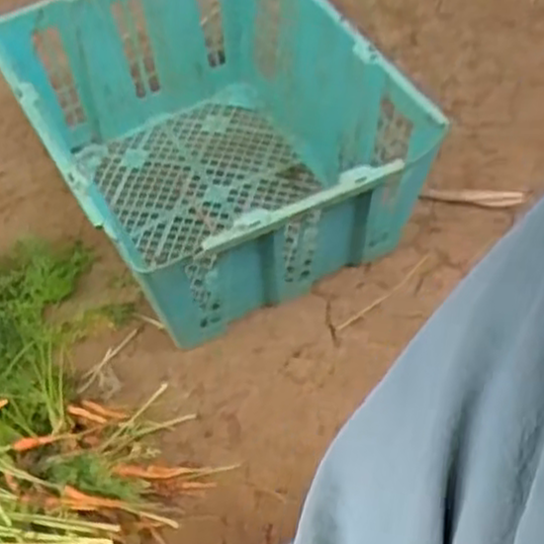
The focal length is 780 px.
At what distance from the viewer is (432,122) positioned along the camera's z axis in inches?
35.19

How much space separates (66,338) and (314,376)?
0.302 meters

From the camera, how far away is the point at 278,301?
969 millimetres

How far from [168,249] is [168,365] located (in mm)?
174

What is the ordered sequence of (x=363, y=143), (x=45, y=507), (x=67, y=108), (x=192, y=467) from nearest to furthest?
(x=45, y=507) → (x=192, y=467) → (x=363, y=143) → (x=67, y=108)

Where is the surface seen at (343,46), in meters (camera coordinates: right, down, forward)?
(0.085, -0.267, 0.976)

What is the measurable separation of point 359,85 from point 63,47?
0.404m

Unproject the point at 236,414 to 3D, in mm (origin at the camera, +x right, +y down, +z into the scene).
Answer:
(-40, 163, 878)

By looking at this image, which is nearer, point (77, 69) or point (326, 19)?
point (326, 19)

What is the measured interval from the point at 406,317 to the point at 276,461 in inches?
9.58

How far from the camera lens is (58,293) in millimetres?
959

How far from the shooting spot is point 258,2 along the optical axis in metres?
1.113

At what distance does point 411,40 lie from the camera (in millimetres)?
1219

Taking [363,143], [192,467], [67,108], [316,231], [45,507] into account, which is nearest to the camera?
[45,507]

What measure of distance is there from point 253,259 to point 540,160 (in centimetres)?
43.2

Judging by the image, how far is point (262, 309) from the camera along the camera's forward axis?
95.6 cm

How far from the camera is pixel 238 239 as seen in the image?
2.525 ft

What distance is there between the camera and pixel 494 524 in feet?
0.621

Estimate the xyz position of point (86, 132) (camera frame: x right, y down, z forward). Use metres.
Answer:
(-0.269, -0.200, 1.148)

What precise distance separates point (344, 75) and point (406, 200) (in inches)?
7.61

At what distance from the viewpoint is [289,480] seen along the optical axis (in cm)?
82.2

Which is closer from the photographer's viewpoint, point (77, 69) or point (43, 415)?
point (43, 415)

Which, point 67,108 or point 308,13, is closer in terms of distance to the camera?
point 308,13
